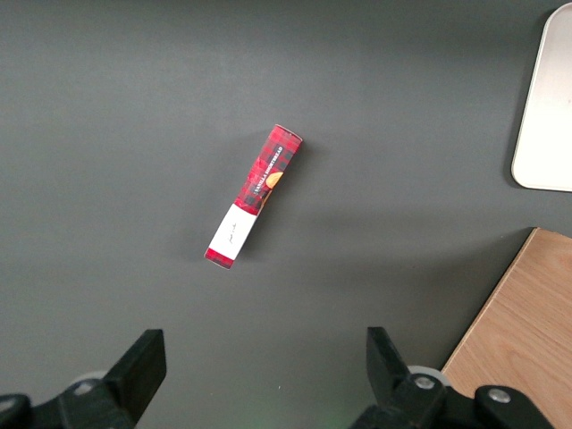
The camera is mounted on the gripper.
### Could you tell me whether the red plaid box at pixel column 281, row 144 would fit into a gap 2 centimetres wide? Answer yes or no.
No

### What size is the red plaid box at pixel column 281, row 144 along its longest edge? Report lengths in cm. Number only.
21.3

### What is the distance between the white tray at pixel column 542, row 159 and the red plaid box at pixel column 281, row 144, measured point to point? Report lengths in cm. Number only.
42.8

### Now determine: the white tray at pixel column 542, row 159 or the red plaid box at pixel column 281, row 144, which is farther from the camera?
white tray

